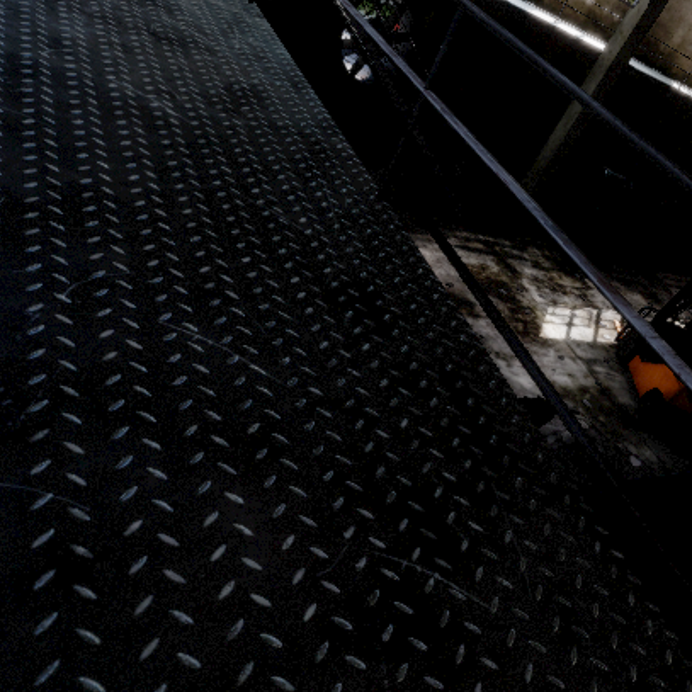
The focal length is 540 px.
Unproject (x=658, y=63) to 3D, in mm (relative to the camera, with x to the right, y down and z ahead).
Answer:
(9651, -8498, 17708)

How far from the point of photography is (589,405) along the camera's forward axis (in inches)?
380

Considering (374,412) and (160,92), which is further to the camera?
(160,92)

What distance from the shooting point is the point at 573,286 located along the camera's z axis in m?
13.6

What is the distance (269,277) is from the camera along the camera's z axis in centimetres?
153

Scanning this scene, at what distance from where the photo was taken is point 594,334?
12.0 m

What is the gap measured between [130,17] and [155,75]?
55 cm

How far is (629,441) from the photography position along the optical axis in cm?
935

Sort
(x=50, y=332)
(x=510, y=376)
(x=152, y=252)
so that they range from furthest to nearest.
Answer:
(x=510, y=376)
(x=152, y=252)
(x=50, y=332)

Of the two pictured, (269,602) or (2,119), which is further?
(2,119)

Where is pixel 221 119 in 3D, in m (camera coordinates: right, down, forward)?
(-0.45, -0.81, 2.17)

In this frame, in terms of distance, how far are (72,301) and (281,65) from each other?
218 centimetres

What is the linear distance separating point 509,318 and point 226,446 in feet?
34.8

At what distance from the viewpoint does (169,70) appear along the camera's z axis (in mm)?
2323

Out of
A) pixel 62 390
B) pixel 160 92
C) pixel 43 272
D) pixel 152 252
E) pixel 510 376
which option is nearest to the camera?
pixel 62 390

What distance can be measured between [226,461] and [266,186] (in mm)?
1164

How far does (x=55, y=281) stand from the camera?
1.22 metres

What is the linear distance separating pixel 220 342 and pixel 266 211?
26.3 inches

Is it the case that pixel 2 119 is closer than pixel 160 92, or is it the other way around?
pixel 2 119

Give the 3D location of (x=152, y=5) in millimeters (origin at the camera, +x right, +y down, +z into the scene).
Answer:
(-889, -1542, 2816)

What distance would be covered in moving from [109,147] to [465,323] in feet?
3.87

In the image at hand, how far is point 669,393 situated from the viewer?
9562 mm

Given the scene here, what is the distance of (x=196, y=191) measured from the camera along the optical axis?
172cm
